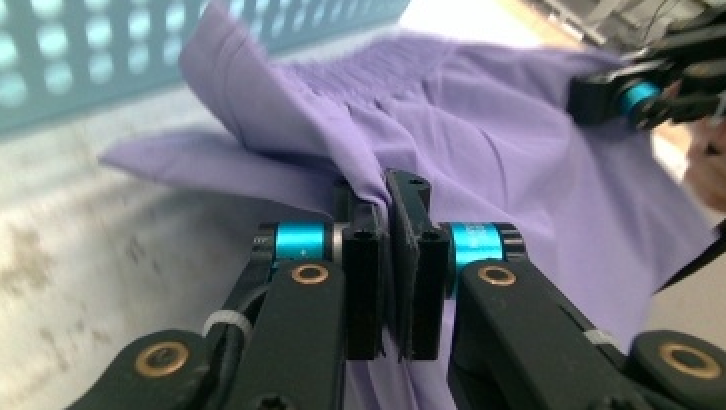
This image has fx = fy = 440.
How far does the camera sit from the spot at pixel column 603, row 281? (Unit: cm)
19.7 cm
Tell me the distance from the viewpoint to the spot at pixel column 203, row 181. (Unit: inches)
4.9 in
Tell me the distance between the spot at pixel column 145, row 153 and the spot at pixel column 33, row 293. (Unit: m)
0.054 m
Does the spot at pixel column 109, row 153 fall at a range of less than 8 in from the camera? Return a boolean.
True
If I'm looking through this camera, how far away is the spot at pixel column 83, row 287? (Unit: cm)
13.2 cm
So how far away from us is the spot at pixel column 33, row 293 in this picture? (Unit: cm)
12.5 cm
